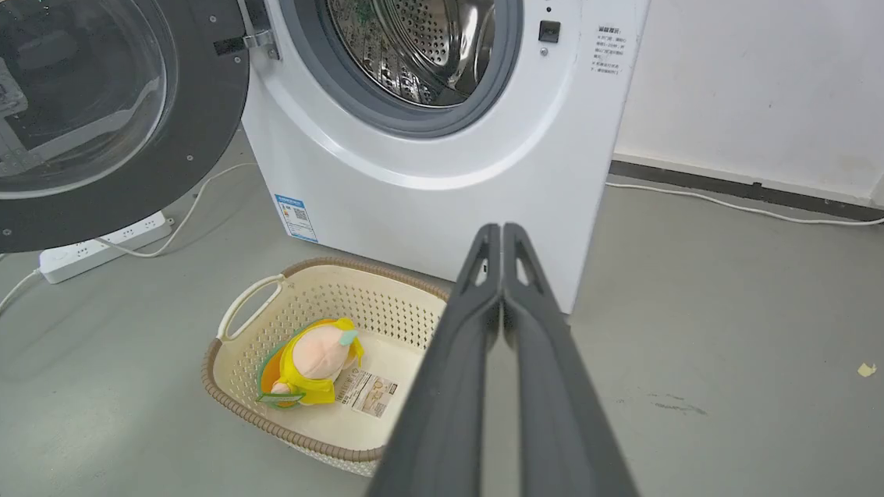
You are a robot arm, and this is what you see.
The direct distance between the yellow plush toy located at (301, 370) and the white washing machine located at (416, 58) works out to 25.0in.
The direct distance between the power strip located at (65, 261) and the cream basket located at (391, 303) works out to 29.1in.
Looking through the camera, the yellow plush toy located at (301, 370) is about 18.8in away.
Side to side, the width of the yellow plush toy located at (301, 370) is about 5.2in.
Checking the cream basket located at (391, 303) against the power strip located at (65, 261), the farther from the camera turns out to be the power strip.
